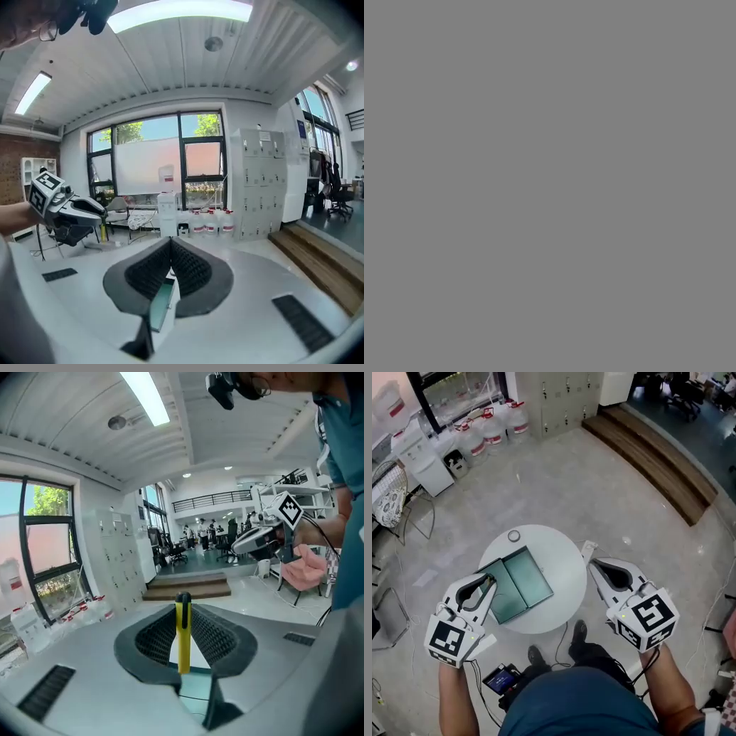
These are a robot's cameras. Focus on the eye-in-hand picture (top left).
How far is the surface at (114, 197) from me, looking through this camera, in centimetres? 260.2
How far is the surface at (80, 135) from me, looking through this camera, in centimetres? 218.0
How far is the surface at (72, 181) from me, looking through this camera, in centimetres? 228.4
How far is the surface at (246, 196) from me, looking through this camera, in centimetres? 167.0
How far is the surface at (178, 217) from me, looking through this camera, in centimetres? 219.9
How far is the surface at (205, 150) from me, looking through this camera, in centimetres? 246.0
